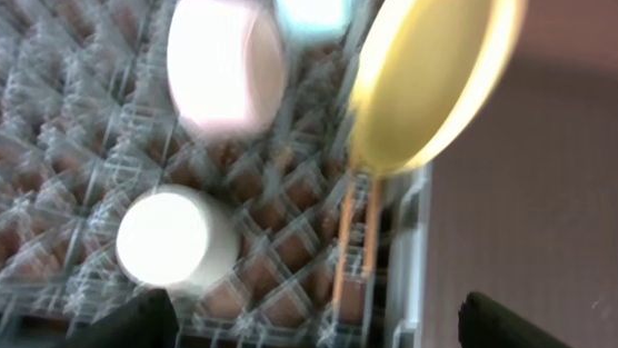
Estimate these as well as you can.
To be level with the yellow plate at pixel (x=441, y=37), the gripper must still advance 22.5 centimetres.
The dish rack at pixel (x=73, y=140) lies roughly 33.2 centimetres from the fingertips.
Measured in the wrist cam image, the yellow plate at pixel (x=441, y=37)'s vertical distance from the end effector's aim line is 5.0 centimetres up.
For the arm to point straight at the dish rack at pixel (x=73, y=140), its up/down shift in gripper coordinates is 4.0 centimetres down.
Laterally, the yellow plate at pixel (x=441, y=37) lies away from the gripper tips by 9.5 centimetres right.
